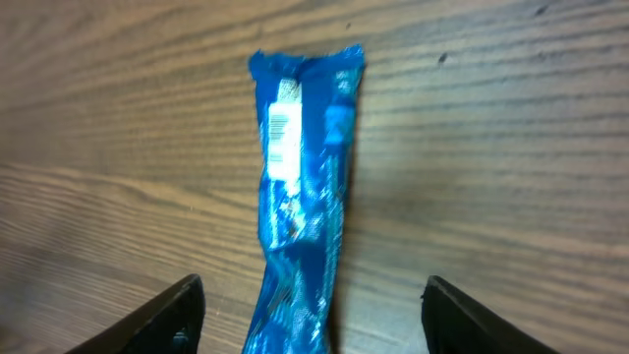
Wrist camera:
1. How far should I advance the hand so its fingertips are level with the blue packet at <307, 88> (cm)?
around 9.8 centimeters
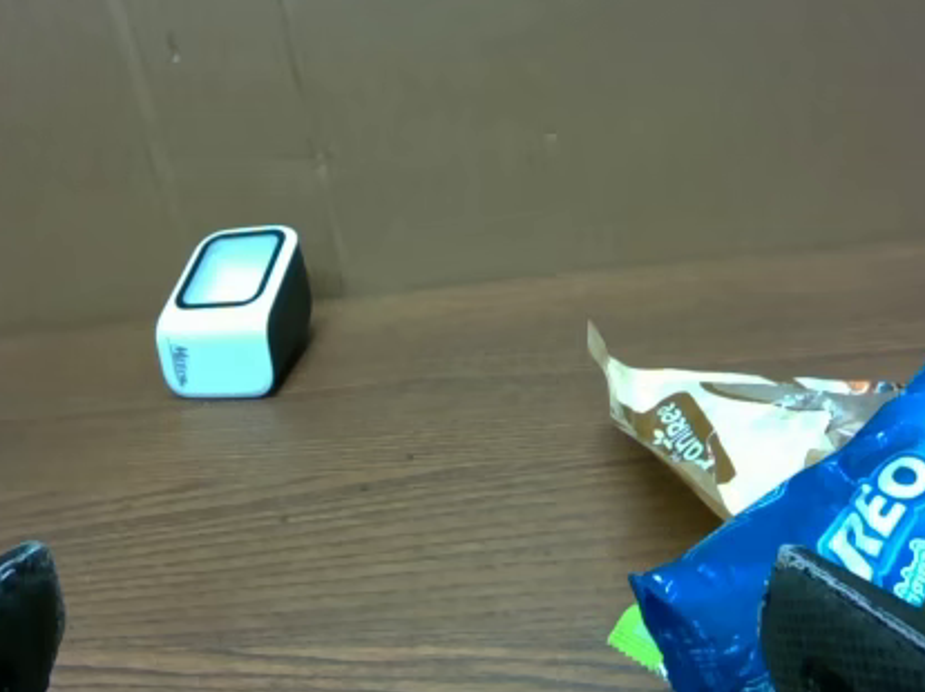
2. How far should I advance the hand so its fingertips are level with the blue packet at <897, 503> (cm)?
around 10.7 centimeters
